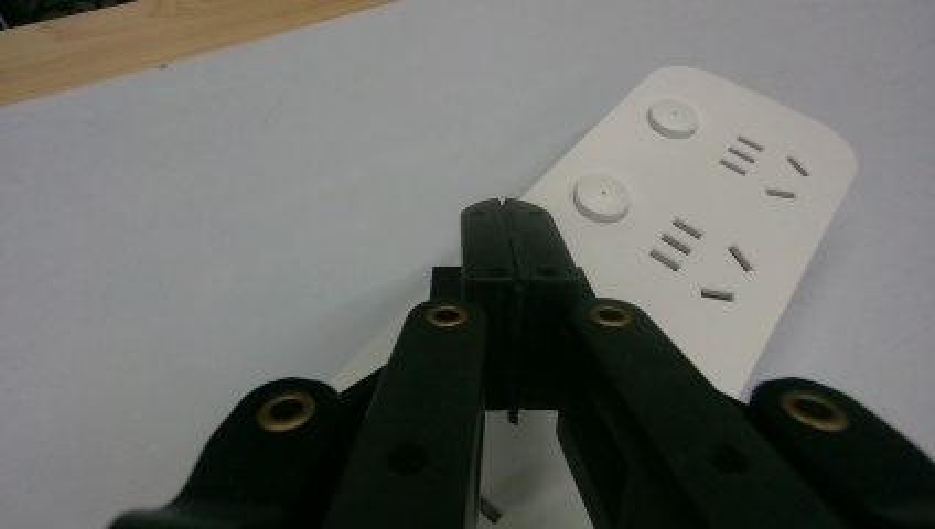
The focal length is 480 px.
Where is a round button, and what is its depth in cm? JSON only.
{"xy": [603, 197], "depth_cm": 12.7}
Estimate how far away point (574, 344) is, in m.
0.076
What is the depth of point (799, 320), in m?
0.147
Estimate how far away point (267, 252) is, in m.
0.154
